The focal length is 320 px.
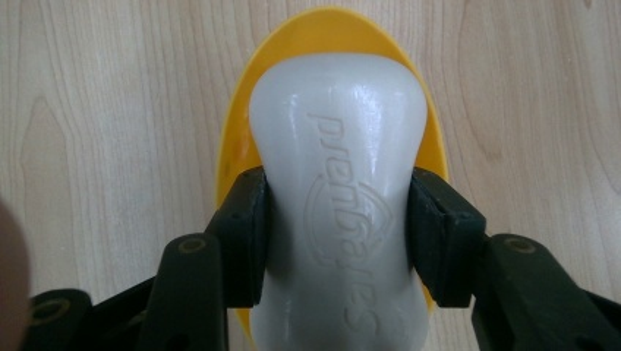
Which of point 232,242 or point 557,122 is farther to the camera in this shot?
point 557,122

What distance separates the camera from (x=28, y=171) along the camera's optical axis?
158 mm

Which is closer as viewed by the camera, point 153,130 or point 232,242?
point 232,242

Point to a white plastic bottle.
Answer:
(337, 198)

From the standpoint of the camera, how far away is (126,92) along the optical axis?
160 millimetres

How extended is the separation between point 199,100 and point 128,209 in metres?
0.065

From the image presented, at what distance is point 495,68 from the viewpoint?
165 millimetres

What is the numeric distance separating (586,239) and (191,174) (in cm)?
20.3

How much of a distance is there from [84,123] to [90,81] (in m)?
0.022

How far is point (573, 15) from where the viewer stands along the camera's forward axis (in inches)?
6.56

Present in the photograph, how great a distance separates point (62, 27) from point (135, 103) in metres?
0.055

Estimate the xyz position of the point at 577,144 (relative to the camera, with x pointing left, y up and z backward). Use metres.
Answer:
(-0.139, 0.016, -0.164)

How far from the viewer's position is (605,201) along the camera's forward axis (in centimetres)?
16.2

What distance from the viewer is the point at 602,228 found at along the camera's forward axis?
0.530 feet

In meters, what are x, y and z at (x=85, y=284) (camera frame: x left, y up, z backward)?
(0.111, -0.054, -0.156)

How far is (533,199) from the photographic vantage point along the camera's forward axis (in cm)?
16.2

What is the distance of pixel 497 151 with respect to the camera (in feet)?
0.534

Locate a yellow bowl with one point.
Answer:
(322, 37)
